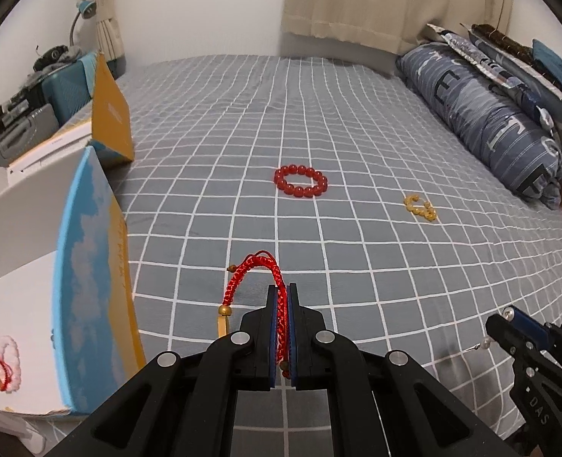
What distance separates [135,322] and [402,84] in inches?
50.08

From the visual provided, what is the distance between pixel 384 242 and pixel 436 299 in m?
0.095

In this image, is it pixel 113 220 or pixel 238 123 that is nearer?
pixel 113 220

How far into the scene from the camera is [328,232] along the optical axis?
0.268 metres

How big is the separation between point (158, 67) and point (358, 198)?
1126 mm

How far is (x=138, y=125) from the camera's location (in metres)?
0.489

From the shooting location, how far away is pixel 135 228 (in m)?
0.251

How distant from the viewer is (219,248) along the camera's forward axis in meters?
0.242

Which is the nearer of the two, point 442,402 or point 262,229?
point 442,402

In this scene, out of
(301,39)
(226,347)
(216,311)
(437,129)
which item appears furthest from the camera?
(301,39)

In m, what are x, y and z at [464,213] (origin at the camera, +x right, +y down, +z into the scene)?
(0.324, -0.030, 0.320)

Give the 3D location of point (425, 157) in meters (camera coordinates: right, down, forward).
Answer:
(0.339, -0.170, 0.457)

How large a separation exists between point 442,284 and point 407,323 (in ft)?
0.260

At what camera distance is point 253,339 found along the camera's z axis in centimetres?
7.2

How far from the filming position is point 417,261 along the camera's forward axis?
0.248m

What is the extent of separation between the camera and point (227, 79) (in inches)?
28.71

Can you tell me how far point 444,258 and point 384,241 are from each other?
9.4 centimetres

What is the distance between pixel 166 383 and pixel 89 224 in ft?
0.521

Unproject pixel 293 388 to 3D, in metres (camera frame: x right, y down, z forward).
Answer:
(0.010, 0.128, 0.157)

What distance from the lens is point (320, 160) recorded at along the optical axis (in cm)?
38.4

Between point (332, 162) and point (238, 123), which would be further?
point (238, 123)

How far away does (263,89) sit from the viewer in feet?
2.201

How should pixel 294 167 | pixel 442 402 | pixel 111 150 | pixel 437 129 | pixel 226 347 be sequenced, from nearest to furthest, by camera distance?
pixel 442 402 < pixel 226 347 < pixel 111 150 < pixel 294 167 < pixel 437 129
